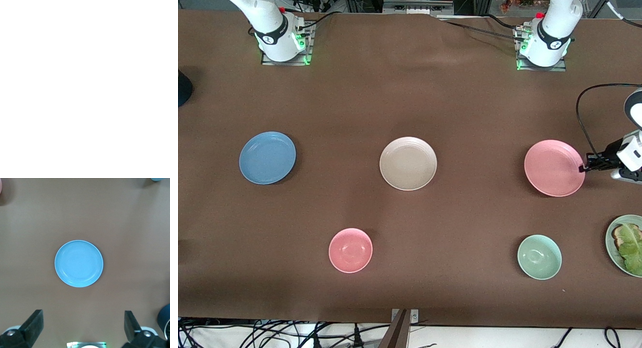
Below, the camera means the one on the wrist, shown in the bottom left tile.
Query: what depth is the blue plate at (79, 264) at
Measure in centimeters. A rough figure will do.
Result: about 59 centimeters
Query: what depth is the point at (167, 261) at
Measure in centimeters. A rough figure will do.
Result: about 56 centimeters
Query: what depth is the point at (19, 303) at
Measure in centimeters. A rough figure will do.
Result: about 66 centimeters
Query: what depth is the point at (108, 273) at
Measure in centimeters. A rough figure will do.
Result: about 59 centimeters
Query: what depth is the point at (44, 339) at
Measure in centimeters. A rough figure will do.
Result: about 69 centimeters
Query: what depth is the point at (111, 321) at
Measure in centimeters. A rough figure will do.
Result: about 64 centimeters
